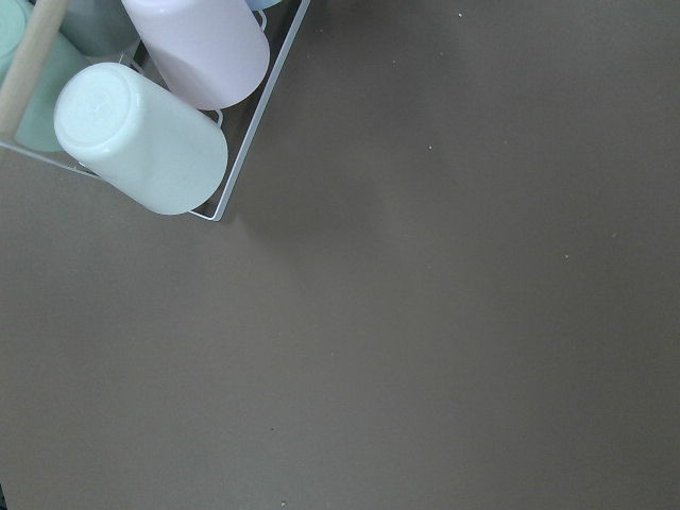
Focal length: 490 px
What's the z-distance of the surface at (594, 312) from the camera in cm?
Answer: Roughly 39.0 centimetres
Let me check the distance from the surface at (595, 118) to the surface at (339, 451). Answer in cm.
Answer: Roughly 33.8 centimetres
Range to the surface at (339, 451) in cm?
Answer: Roughly 40.8 centimetres
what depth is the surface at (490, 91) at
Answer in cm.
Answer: Roughly 39.9 centimetres
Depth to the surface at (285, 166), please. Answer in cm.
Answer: Roughly 41.5 centimetres
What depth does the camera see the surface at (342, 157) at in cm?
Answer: Roughly 41.0 centimetres
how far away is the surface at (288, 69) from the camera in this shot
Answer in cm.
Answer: Roughly 41.5 centimetres
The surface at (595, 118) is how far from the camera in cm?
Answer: Roughly 39.1 centimetres
